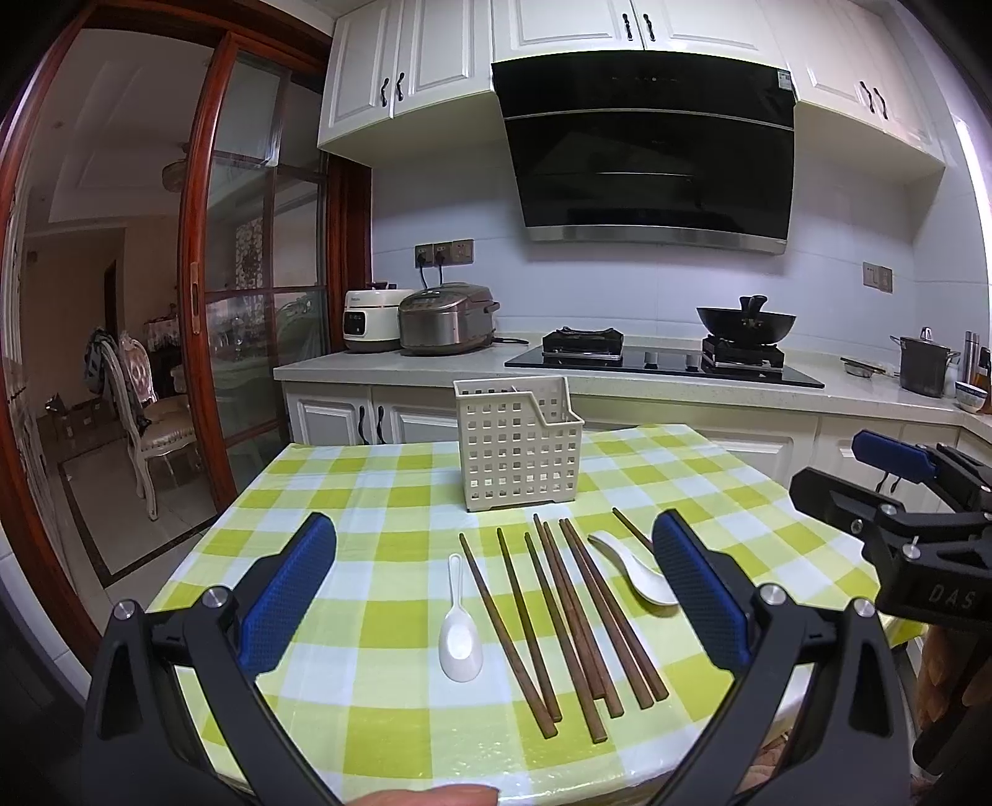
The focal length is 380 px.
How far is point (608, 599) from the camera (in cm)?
29.5
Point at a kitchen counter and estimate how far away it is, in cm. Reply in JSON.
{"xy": [620, 379], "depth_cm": 74.7}
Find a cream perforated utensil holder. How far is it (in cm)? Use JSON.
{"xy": [516, 444], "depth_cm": 43.9}
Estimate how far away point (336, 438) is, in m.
1.102
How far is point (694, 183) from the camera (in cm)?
89.5
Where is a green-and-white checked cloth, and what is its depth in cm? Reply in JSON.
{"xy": [348, 496], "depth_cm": 49.1}
